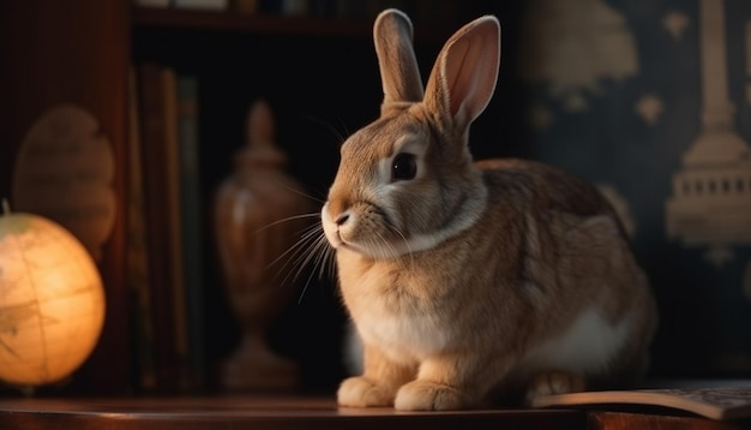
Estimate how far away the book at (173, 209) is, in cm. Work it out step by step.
Edges: (167, 67), (181, 389)
Physical span ≈ 32.8 cm
Span in the image = √((181 - 167)² + (389 - 67)²) = 322 px
Focal length ≈ 1790 px
Depth = focal length · physical span / span in the image = 1790 · 32.8 / 322 = 182.3 cm
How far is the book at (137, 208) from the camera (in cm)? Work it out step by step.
Edges: (129, 67), (149, 390)
Physical span ≈ 32.4 cm
Span in the image = √((149 - 129)² + (390 - 67)²) = 324 px
Depth = focal length · physical span / span in the image = 1790 · 32.4 / 324 = 179.0 cm
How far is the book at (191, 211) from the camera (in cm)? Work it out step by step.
Edges: (187, 76), (195, 386)
Physical span ≈ 32.0 cm
Span in the image = √((195 - 187)² + (386 - 76)²) = 310 px
Depth = focal length · physical span / span in the image = 1790 · 32.0 / 310 = 184.8 cm
